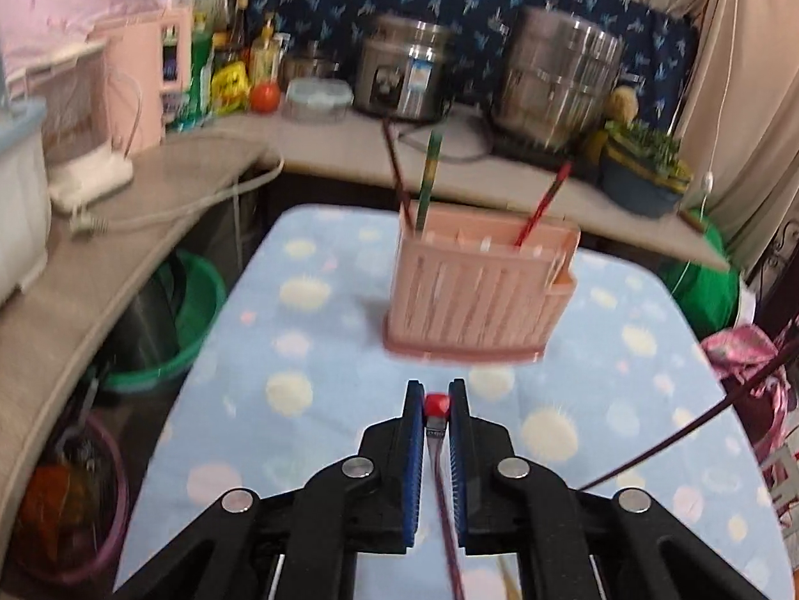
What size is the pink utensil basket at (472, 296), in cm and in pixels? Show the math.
Physical size ≈ 16.1 cm
Edge pixels: (472, 362), (492, 211)
Apparent size = √((492 - 472)² + (362 - 211)²) = 152 px
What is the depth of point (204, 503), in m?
0.239
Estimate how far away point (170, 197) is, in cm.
42.8
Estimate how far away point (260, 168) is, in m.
0.626
